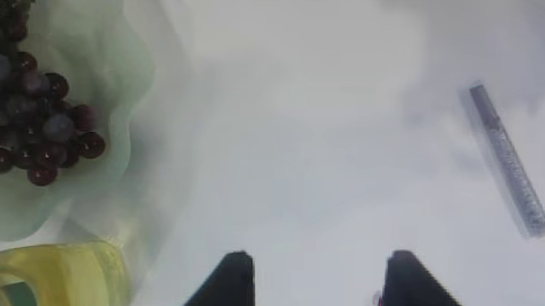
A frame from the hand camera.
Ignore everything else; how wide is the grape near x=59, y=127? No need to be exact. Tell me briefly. Something like 18 millimetres.
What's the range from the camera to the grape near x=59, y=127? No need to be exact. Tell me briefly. About 356 millimetres from the camera.
